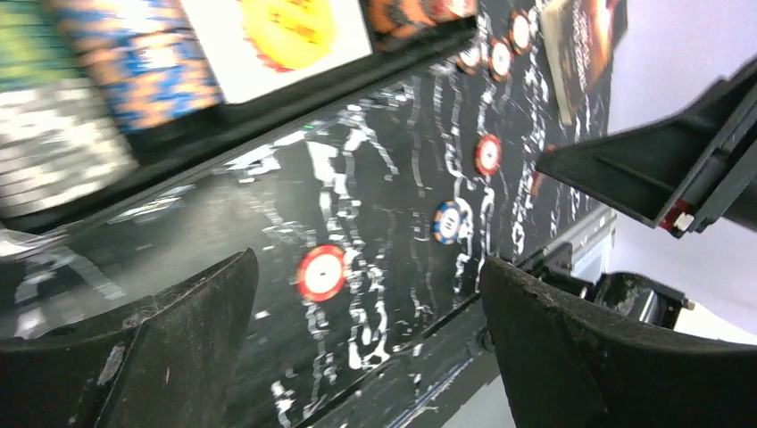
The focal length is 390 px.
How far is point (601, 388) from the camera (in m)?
0.071
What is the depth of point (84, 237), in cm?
17.2
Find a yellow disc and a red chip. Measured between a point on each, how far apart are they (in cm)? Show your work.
Yellow disc: at (290, 26), depth ≈ 17.9 cm
Red chip: at (321, 271), depth ≈ 26.4 cm
Gap across the image ≈ 12.6 cm
Depth gap = 26.4 − 17.9 = 8.5 cm
Total distance = √(gap across the image² + depth gap²) = √(12.6² + 8.5²) = 15.2 cm
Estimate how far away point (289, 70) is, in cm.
19.0
